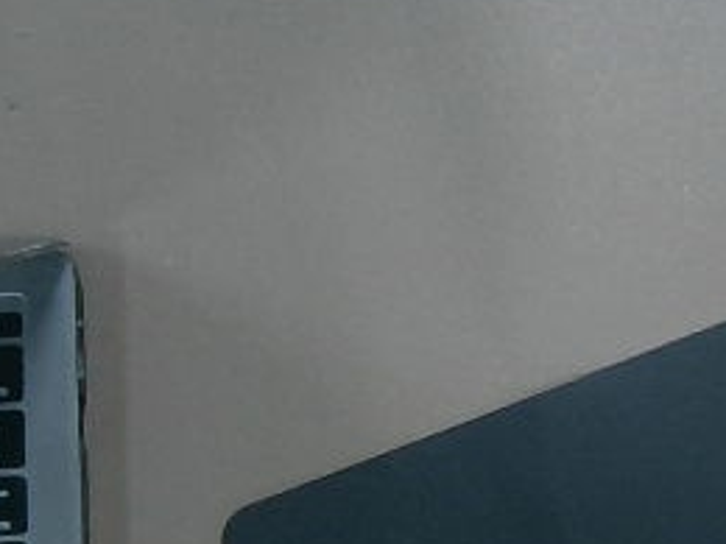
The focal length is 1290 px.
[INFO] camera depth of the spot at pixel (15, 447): 38.1 cm
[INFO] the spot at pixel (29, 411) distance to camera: 38.2 cm
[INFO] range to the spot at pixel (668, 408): 35.5 cm
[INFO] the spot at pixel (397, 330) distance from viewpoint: 37.1 cm
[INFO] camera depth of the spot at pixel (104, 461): 38.3 cm
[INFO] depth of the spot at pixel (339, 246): 37.7 cm
